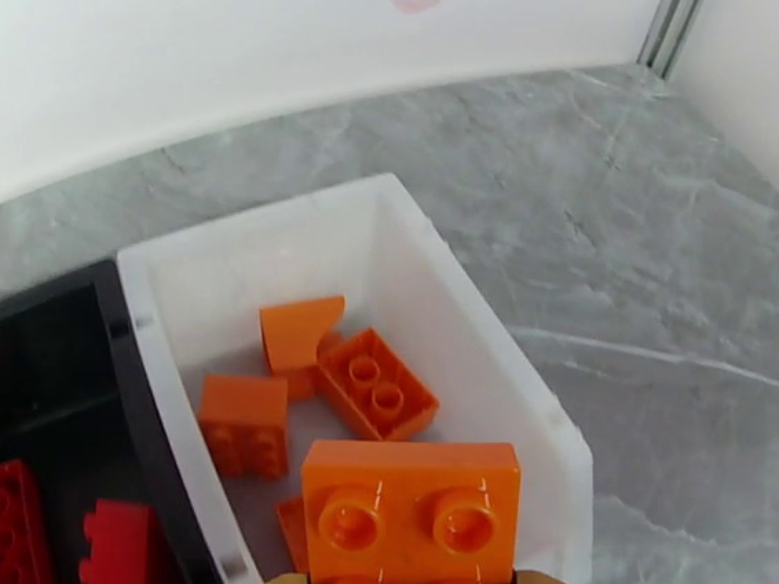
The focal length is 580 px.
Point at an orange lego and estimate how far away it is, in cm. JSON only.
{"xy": [370, 390], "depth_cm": 24.4}
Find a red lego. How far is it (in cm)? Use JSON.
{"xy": [15, 576], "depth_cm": 16.7}
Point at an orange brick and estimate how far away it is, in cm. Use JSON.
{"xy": [409, 524], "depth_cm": 7.6}
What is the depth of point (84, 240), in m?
0.293
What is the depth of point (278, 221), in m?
0.219
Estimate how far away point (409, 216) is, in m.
0.228
